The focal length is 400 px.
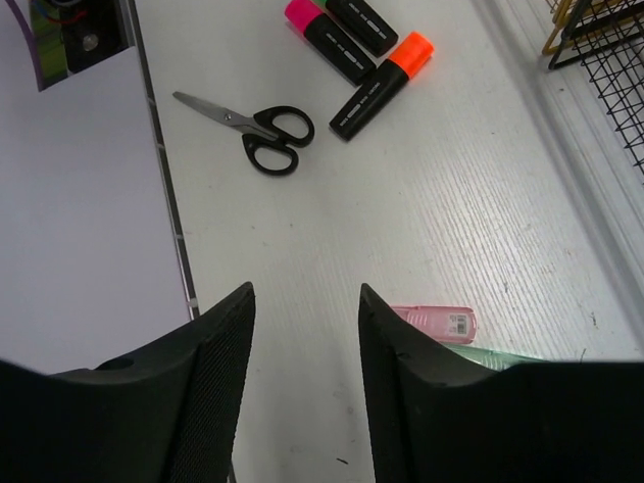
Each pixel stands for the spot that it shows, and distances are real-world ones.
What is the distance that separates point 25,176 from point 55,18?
185 millimetres

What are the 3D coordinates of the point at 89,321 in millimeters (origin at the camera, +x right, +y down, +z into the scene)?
(-221, 75, 375)

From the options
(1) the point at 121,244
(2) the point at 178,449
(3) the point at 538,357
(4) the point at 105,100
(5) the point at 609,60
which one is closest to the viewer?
(2) the point at 178,449

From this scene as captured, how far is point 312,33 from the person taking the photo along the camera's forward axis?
0.36 m

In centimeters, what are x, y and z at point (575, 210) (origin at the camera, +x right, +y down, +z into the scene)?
(18.8, -2.3, 29.4)

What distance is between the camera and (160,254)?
1.211 ft

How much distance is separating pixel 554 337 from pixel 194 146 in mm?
345

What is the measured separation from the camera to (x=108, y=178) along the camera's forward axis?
399 millimetres

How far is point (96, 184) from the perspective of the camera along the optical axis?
40.2 cm

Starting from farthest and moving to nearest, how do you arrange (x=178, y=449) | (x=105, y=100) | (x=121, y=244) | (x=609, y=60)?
(x=105, y=100) → (x=121, y=244) → (x=609, y=60) → (x=178, y=449)

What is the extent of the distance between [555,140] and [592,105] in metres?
0.04

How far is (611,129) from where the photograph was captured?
0.978 feet

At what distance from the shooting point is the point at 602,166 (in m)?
0.29

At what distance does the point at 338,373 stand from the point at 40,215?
34.7 cm

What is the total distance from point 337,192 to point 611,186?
0.677 feet

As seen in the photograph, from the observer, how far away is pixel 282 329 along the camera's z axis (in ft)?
1.08

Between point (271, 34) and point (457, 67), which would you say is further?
point (271, 34)

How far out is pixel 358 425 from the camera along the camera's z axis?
0.992 ft

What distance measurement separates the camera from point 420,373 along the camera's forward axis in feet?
0.23

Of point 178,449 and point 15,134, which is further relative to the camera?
point 15,134

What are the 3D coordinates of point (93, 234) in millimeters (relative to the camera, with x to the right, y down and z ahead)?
(-225, -7, 392)

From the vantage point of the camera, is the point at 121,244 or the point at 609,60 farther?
the point at 121,244

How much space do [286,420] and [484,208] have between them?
229 millimetres
